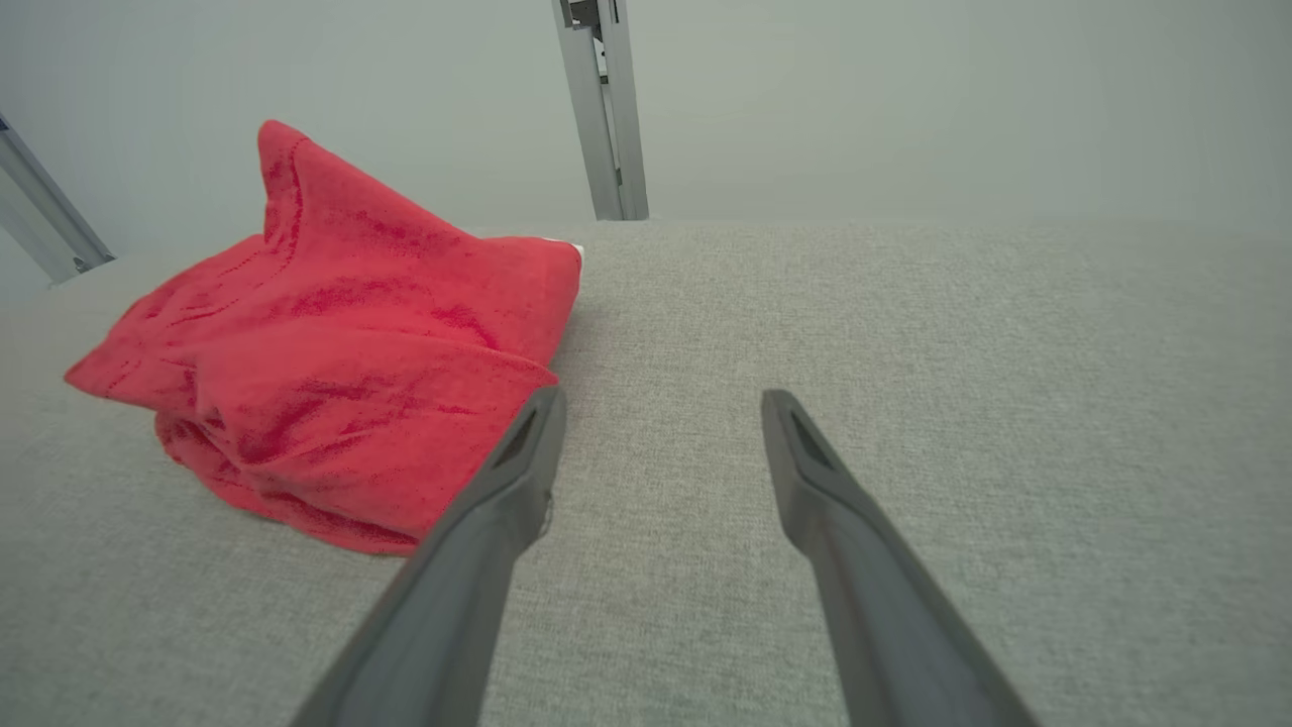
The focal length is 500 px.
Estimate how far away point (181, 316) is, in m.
0.179
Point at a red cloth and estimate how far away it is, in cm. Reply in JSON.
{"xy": [334, 356], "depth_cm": 15.7}
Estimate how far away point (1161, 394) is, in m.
0.192
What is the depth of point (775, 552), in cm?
15.9
